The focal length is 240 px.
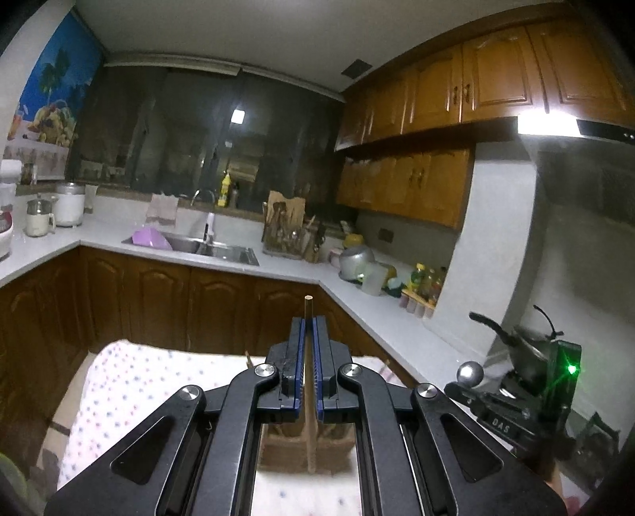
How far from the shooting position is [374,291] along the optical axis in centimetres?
132.0

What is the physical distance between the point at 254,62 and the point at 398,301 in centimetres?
204.5

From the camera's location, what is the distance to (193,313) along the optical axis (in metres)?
1.22

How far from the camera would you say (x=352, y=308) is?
105.1cm

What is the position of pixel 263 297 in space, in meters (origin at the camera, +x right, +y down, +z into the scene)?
(-0.233, 0.202, 1.326)

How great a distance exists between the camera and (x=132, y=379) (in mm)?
383

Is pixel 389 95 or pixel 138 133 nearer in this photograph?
pixel 389 95

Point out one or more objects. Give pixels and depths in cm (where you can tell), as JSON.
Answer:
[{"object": "wooden utensil holder", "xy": [278, 445], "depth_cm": 27.5}, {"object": "wooden chopstick", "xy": [308, 312]}, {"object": "white countertop", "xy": [373, 310], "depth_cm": 109.2}, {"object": "knife rack", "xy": [284, 230], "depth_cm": 164.8}, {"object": "pan", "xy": [524, 341]}, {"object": "sink", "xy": [199, 246], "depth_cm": 146.8}]

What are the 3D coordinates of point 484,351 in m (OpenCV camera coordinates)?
(0.662, 0.335, 0.685)

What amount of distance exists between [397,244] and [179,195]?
1.64 m

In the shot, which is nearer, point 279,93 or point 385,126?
point 385,126

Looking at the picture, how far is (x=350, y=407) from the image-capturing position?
2.58 inches

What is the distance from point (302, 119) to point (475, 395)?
2.11m

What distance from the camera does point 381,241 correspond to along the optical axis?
178.0cm

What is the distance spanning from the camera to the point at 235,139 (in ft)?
5.59

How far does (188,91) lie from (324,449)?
2256 millimetres

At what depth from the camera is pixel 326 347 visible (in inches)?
3.73

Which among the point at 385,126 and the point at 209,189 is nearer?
the point at 385,126
